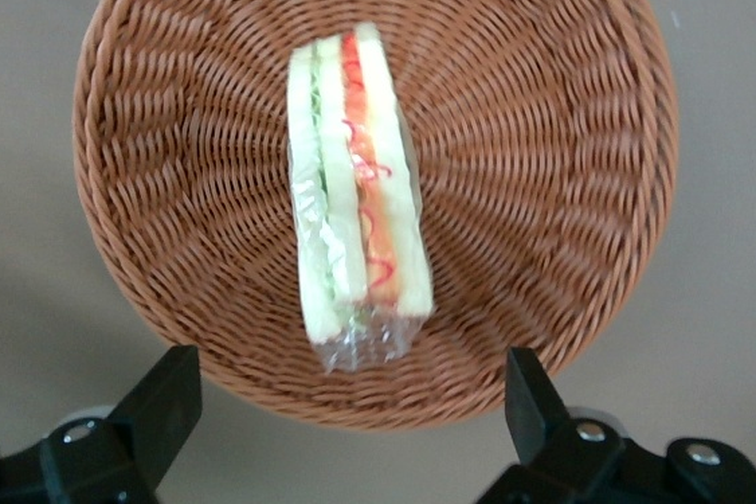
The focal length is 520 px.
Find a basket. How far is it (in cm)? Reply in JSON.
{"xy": [513, 16], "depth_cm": 28.4}
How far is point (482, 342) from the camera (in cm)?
29.2
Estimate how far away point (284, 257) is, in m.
0.31
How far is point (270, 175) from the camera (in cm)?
30.5
